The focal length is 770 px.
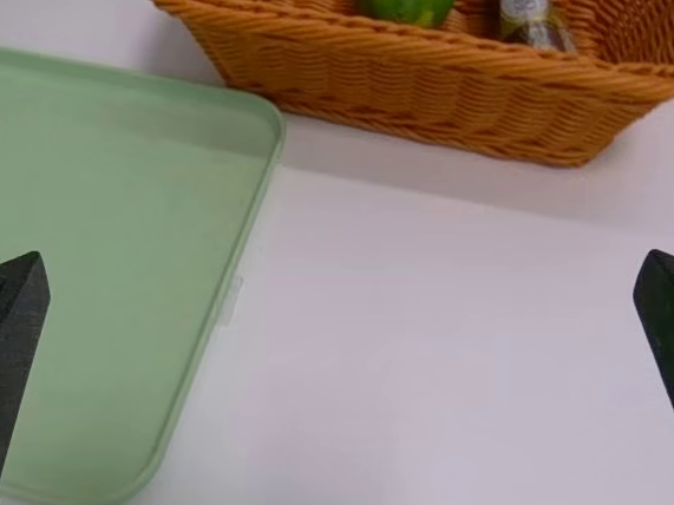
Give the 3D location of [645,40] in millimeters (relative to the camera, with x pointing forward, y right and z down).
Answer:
(456, 172, -118)

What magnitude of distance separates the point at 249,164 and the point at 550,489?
23.5 centimetres

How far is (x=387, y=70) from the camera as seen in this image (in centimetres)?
41.0

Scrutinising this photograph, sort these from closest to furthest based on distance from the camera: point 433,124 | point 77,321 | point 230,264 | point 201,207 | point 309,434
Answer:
point 309,434, point 77,321, point 230,264, point 201,207, point 433,124

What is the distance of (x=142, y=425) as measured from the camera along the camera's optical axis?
0.331 metres

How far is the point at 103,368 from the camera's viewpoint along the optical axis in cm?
34.7

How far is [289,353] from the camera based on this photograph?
1.190 ft

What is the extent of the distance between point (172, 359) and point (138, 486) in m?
0.065

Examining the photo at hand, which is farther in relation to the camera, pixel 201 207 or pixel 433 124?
pixel 433 124

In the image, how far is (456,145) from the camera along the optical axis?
1.507 ft

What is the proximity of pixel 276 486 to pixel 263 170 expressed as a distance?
18.9cm

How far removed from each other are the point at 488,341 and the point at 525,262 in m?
0.057

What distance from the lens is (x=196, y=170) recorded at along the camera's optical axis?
434 millimetres

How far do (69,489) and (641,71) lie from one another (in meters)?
0.321

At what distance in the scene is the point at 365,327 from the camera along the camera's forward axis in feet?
1.232

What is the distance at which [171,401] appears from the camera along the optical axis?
0.339 meters

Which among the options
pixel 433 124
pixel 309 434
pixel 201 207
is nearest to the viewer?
pixel 309 434

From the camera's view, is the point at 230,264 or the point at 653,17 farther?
the point at 653,17

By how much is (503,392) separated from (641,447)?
0.063 meters

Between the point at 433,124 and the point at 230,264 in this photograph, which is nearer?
the point at 230,264

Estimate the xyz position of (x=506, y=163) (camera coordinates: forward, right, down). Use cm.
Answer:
(45.9, 9.7, -5.1)

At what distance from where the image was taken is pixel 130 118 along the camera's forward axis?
1.505ft

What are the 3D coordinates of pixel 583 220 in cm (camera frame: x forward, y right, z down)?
(43.4, 13.4, -1.7)
